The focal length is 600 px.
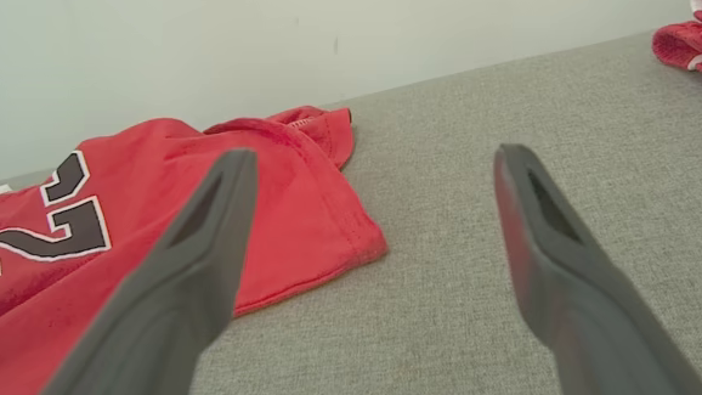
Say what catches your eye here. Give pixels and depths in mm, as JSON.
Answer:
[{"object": "garment", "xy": [311, 199], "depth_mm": 329}]

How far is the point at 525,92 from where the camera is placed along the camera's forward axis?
0.41 m

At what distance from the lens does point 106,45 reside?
696 mm

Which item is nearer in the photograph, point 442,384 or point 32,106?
point 442,384

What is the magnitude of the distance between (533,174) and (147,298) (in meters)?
0.06

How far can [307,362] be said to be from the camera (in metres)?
0.26

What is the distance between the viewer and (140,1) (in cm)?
66.1

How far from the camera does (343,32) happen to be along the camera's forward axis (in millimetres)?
648

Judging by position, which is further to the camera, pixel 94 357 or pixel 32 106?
pixel 32 106

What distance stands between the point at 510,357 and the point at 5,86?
2.390 feet

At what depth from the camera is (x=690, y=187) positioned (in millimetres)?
270

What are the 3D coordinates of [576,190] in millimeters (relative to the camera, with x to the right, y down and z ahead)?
(113, -4, 291)

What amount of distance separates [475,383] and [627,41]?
1.096 feet

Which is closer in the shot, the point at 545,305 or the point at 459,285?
the point at 545,305

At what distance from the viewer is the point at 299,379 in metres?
0.25

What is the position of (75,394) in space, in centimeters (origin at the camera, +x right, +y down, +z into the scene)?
(-2.9, 2.1, 6.7)

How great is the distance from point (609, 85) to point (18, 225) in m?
0.38

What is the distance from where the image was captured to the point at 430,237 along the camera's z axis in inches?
11.62
